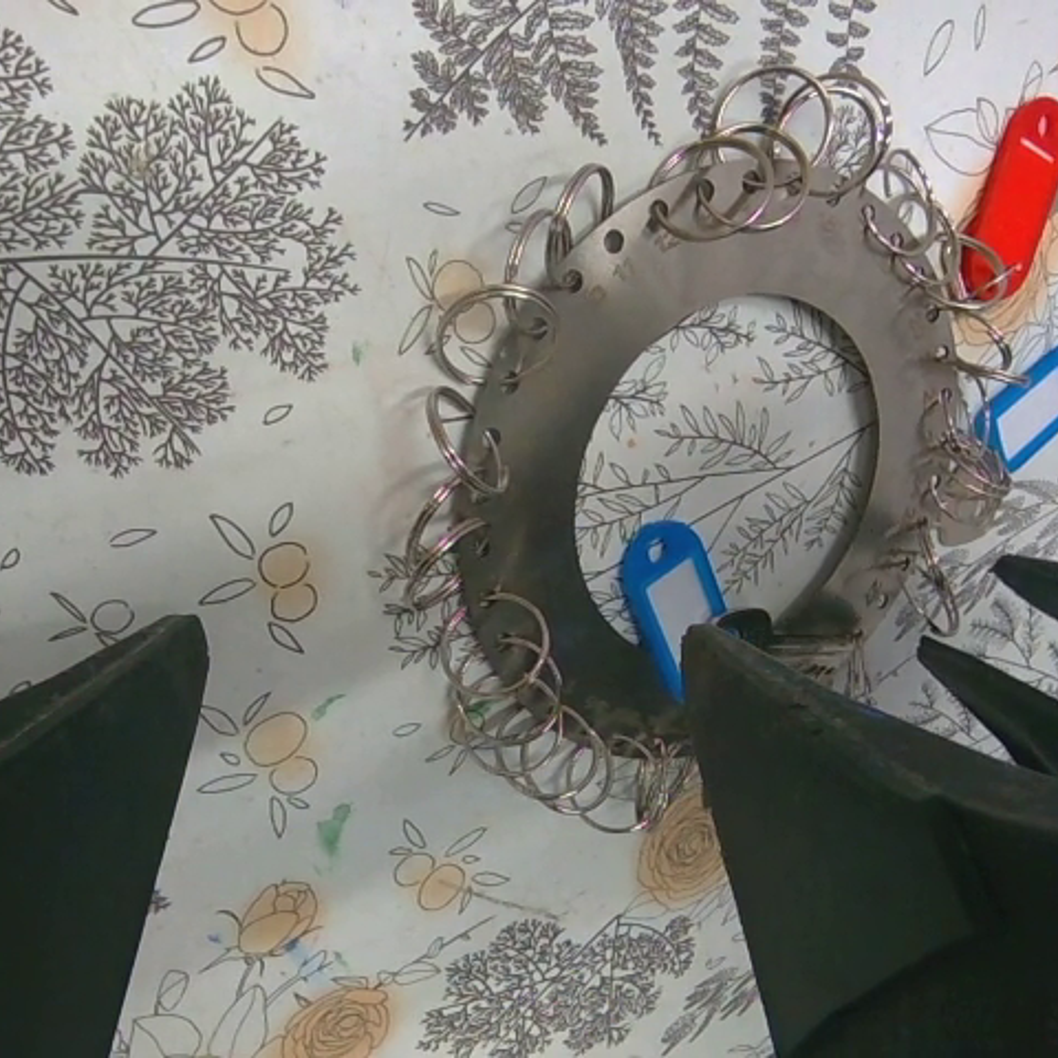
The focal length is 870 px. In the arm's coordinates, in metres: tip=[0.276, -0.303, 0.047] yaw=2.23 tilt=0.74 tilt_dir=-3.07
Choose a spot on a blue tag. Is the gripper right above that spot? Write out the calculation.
Blue tag: pixel (668, 578)
Where the gripper would land: (379, 593)
Error right in the image ≈ 0.069 m
Error up in the image ≈ -0.005 m
Image right, in the arm's axes = (cos(yaw), sin(yaw)) = (cos(2.23), sin(2.23)) = (-0.612, 0.790)
Image up, in the arm's axes = (-sin(yaw), cos(yaw)) = (-0.790, -0.612)
Move = error right × image right + error up × image up = 0.069 × (-0.612, 0.790) + (-0.005) × (-0.790, -0.612) = (-0.038, 0.058) m
New position = tip + move = (0.276, -0.303) + (-0.038, 0.058) = (0.238, -0.245) m
Distance to move = √((-0.038)² + 0.058²) = 0.069 m
Lined up (within 0.02 m)? 0.069 ≥ 0.02, so no
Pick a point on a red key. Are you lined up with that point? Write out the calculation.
Red key: pixel (1030, 159)
Where the gripper would land: (379, 593)
Error right in the image ≈ 0.167 m
Error up in the image ≈ 0.091 m
Image right, in the arm's axes = (cos(yaw), sin(yaw)) = (cos(2.23), sin(2.23)) = (-0.612, 0.790)
Image up, in the arm's axes = (-sin(yaw), cos(yaw)) = (-0.790, -0.612)
Move = error right × image right + error up × image up = 0.167 × (-0.612, 0.790) + 0.091 × (-0.790, -0.612) = (-0.174, 0.076) m
New position = tip + move = (0.276, -0.303) + (-0.174, 0.076) = (0.102, -0.227) m
Distance to move = √((-0.174)² + 0.076²) = 0.190 m
Lined up (within 0.02 m)? 0.190 ≥ 0.02, so no
